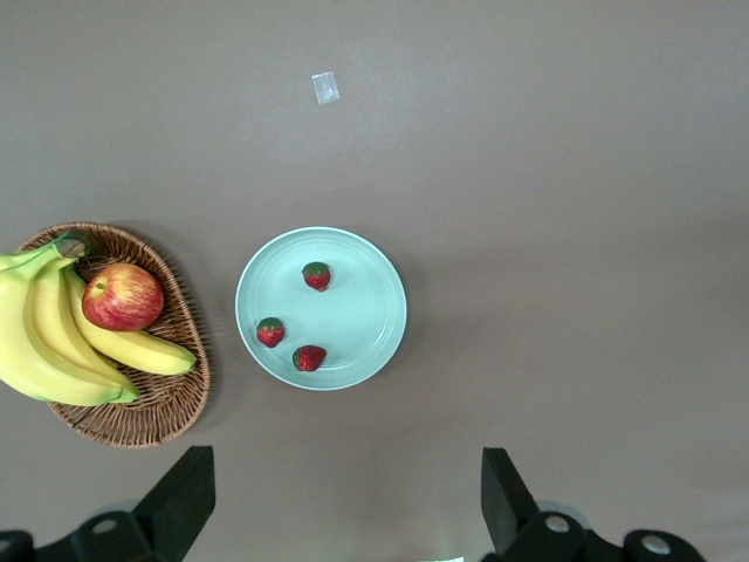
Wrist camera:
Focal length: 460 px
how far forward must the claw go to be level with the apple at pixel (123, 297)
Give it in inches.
about 12.0 inches

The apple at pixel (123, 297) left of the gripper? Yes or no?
yes

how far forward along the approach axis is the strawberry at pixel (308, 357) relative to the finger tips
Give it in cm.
about 36.4 centimeters

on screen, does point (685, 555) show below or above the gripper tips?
below

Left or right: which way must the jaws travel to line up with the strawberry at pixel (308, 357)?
left

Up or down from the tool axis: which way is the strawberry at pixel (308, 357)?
down

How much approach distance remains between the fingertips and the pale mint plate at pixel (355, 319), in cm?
about 38.5 centimeters

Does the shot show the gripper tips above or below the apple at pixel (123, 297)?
below

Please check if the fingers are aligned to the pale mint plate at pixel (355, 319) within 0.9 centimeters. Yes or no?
no

